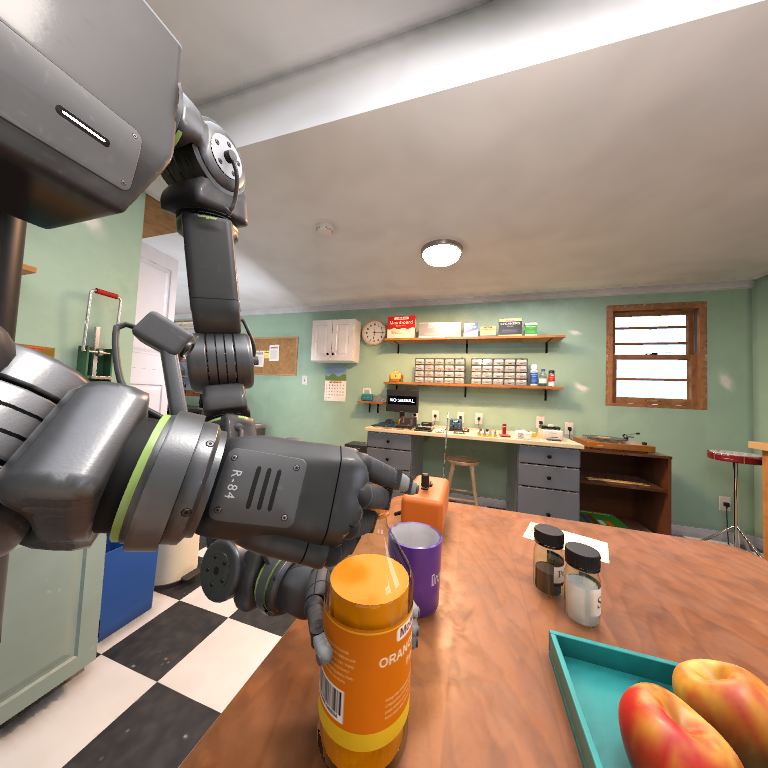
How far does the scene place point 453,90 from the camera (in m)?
0.97

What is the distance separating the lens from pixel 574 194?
1.43 m

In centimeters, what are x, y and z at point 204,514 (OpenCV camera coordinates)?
(-8.7, 6.3, 13.5)

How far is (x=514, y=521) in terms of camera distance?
0.70 m

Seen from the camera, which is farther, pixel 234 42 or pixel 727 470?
pixel 727 470

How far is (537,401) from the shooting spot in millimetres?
2697

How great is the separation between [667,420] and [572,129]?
8.237 feet

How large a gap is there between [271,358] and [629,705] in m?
3.83

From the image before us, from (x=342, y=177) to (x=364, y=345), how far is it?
196.9 centimetres

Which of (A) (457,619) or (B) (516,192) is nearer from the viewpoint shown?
(A) (457,619)

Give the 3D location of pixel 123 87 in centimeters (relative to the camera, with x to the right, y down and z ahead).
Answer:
(-27.0, -30.7, 28.9)

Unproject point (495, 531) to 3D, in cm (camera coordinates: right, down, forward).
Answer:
(25.5, 33.8, 63.8)

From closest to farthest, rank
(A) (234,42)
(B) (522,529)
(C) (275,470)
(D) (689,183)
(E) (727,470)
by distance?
(C) (275,470) → (B) (522,529) → (A) (234,42) → (D) (689,183) → (E) (727,470)

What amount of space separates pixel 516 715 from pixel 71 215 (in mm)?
702

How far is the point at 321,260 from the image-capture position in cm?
225.6

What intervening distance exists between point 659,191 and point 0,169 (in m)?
2.19

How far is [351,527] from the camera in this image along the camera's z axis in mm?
152

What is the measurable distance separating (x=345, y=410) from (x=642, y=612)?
118.23 inches

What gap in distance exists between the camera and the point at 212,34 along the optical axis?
1.06 metres

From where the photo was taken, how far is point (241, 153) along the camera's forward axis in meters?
1.27

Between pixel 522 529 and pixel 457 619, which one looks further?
pixel 522 529

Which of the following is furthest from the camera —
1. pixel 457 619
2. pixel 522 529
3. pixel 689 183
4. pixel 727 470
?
pixel 727 470

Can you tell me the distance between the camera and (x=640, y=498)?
2.36m
